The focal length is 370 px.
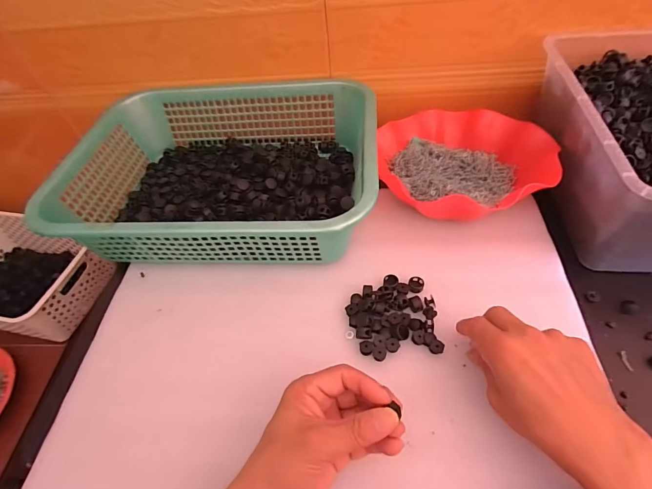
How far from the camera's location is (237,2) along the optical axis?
0.47 meters

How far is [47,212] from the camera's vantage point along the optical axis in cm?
42.2

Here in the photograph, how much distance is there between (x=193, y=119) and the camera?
59.7cm

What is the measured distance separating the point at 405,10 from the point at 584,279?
0.40 metres

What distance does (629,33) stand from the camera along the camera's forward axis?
18.28 inches

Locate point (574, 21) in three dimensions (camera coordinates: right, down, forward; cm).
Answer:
(32.1, -28.8, 47.4)

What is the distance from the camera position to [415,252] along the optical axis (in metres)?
0.46

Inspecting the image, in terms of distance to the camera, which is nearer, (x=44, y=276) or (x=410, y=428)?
(x=410, y=428)

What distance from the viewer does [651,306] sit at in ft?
1.27

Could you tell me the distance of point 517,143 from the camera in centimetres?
48.9

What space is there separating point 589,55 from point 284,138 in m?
0.44

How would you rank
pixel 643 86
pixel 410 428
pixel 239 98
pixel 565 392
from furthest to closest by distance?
pixel 239 98 > pixel 643 86 > pixel 410 428 > pixel 565 392

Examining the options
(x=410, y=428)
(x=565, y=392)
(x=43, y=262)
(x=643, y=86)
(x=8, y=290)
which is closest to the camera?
(x=565, y=392)

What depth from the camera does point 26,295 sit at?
2.274ft

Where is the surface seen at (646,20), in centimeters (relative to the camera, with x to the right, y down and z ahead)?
(40.9, -28.5, 46.7)

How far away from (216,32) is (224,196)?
227 mm

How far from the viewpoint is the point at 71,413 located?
0.36m

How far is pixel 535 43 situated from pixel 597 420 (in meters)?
0.47

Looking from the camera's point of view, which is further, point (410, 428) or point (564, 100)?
point (564, 100)

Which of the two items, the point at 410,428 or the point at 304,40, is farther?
the point at 304,40

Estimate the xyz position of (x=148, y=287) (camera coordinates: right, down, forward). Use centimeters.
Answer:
(-21.7, 5.2, 44.7)

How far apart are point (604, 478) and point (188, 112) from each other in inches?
25.44

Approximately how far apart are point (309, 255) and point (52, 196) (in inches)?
12.32
